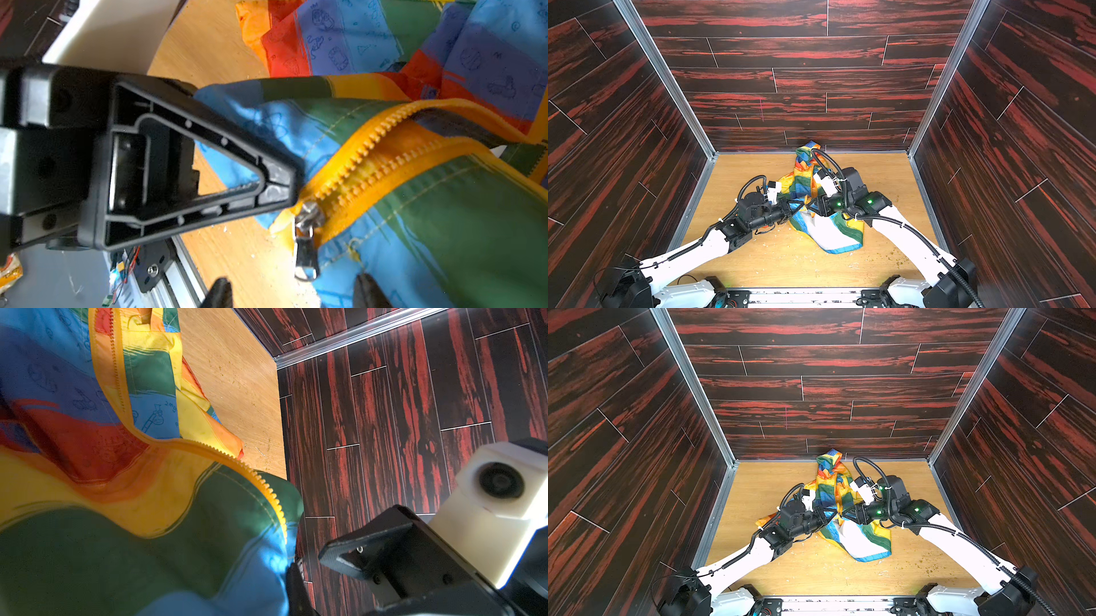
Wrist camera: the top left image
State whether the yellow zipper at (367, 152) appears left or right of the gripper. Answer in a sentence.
Compared with the jaws, the yellow zipper at (367, 152) is off to the right.
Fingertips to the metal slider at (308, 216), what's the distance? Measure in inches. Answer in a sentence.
Measured from the fingertips, the metal slider at (308, 216) is 1.2 in away.
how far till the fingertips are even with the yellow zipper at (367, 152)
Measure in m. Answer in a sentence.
Along where the gripper points, the separation between its tips and the yellow zipper at (367, 152) is 0.040 m.
